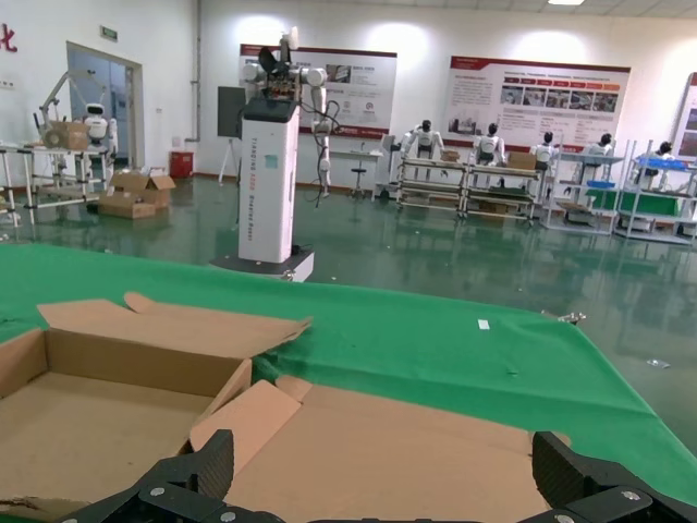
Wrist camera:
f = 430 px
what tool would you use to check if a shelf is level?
a spirit level
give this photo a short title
robot workshop with a green floor
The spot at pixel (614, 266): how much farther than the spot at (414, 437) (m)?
3.87m
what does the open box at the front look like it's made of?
it looks like it's made of brown cardboard.
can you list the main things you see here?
there's an open box on a green cloth, black gripper fingers, a tall white robot, several smaller robots, metal racks and posters on the wall.
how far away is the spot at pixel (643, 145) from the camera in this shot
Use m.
6.29m
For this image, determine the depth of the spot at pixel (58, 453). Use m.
0.36m
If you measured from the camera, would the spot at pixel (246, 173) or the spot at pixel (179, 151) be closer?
the spot at pixel (246, 173)
